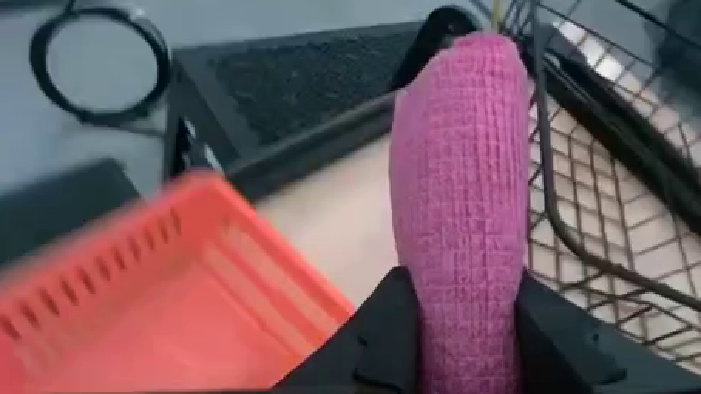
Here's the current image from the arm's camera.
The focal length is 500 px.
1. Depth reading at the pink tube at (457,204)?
About 8.3 cm.
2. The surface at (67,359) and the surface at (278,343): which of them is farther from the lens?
The surface at (278,343).
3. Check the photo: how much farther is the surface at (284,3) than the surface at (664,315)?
About 141.7 cm.
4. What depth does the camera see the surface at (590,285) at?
About 34.3 cm.
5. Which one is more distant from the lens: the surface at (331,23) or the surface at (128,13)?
The surface at (331,23).
